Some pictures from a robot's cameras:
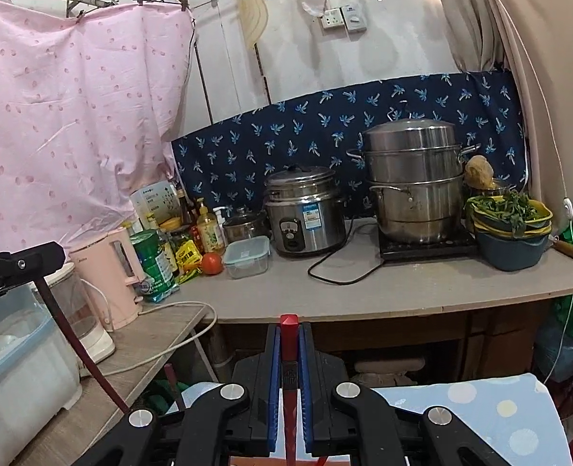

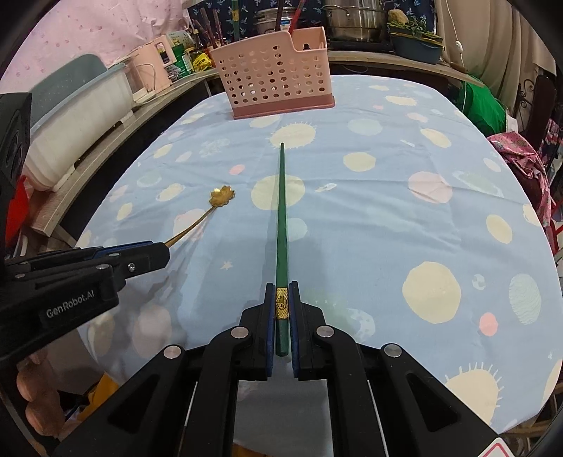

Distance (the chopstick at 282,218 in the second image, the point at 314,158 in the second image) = 10.0 cm
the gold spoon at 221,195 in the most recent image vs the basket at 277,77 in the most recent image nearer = The gold spoon
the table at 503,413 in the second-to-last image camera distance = 28.7 cm
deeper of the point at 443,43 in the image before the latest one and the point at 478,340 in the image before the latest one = The point at 443,43 in the image before the latest one
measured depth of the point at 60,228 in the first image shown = 69.3 cm
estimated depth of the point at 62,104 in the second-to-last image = 68.5 cm
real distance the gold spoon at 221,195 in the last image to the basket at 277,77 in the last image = 22.7 cm
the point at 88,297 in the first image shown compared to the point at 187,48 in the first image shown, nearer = The point at 88,297 in the first image shown
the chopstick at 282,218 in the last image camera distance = 17.2 cm
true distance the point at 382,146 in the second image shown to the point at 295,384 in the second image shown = 25.0 cm
